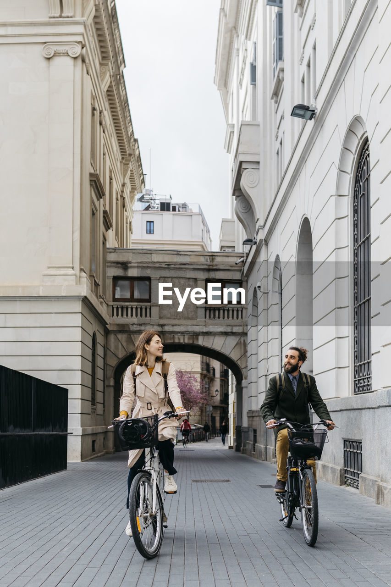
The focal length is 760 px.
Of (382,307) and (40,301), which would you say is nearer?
(382,307)

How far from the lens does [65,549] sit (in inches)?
274

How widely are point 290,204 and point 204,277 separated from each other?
41.8ft

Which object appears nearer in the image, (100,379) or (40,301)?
(40,301)

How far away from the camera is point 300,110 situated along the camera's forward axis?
16.0 meters

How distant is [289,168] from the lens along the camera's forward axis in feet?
66.4

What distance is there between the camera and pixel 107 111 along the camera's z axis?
113 ft

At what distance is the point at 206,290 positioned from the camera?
107ft

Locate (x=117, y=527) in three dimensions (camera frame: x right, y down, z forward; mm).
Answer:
(-861, 2585, 8375)

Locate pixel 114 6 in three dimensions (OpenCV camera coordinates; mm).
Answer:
(-3297, -11669, 30812)

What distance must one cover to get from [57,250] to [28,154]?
3316 millimetres

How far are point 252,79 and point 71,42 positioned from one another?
9.89 metres

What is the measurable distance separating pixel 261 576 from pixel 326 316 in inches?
363

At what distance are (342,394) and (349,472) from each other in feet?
4.99

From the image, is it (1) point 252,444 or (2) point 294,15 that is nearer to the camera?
(2) point 294,15

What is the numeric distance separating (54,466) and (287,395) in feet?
36.2

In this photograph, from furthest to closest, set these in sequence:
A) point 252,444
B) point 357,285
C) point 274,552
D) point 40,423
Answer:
point 252,444 > point 40,423 > point 357,285 > point 274,552

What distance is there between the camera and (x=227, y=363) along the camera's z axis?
33.7 m

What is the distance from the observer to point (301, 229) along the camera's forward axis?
18.3 m

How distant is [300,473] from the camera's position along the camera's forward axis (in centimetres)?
732

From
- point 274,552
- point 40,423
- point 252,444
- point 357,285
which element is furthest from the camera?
point 252,444

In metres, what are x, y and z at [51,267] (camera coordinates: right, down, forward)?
(-4.52, -0.83, 23.75)

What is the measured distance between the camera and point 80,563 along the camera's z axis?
6262 mm
